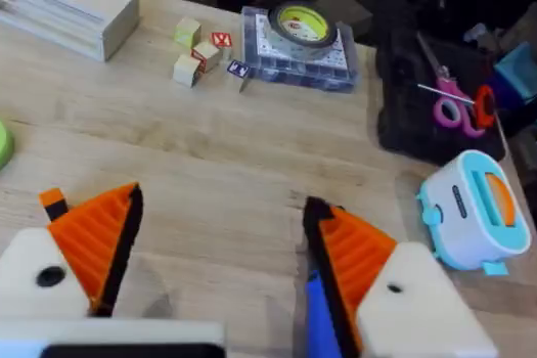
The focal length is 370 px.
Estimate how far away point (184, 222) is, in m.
0.447
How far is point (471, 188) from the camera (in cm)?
43.8
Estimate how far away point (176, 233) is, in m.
0.438
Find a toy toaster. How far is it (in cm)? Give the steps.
Pixel: (473, 218)
Edges: (448, 163), (496, 274)
Size in pixels = √((496 − 448)² + (274 − 163)²) = 121 px
Actual size ≈ 14.0 cm
Depth = focal length × actual size ÷ size in pixels = 370 × 14.0 ÷ 121 = 42.8 cm
